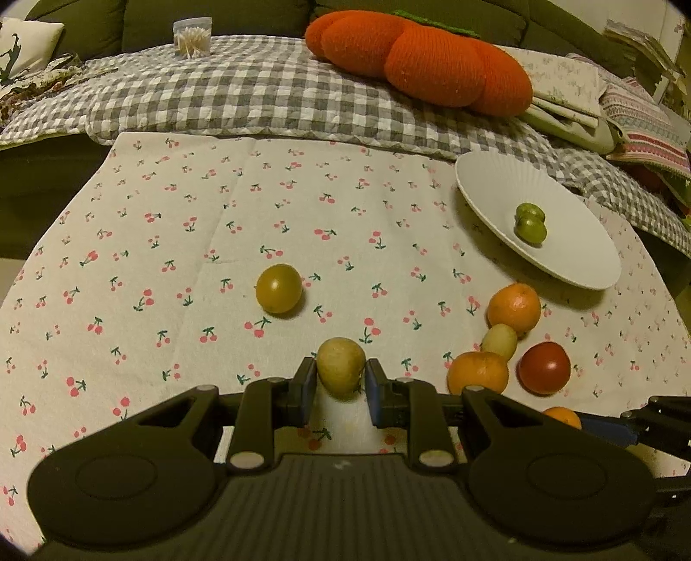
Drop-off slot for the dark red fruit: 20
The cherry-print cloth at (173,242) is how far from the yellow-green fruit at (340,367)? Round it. About 17 cm, straight-line.
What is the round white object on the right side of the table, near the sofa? It is a white plate.
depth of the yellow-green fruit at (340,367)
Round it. Depth: 14 cm.
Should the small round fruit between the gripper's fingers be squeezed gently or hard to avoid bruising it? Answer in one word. Gently
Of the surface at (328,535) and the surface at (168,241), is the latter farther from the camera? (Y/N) Y
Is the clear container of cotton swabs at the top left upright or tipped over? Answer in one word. Upright
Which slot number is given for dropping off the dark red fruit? The dark red fruit should go in slot 20.
